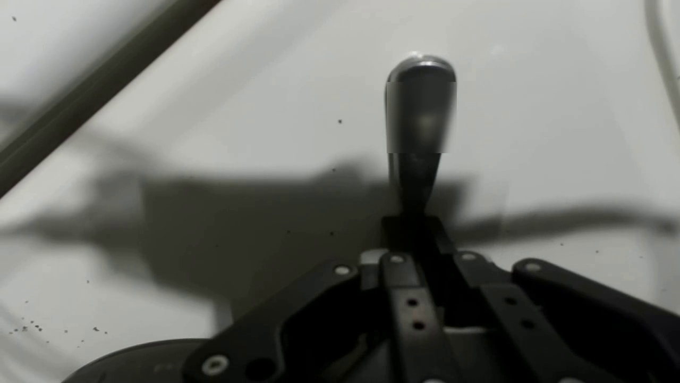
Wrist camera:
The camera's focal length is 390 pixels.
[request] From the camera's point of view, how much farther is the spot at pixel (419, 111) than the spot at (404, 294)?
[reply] 4.1 cm
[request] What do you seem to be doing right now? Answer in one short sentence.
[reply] I seem to be holding a shiny metal object over a white surface.
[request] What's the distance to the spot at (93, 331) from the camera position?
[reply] 18.4 cm
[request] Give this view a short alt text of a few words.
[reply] Robot gripper holding a shiny metal object
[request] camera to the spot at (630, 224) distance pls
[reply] 17.4 cm
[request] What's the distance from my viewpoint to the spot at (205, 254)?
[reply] 16.9 cm
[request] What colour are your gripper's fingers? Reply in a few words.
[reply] Mostly black
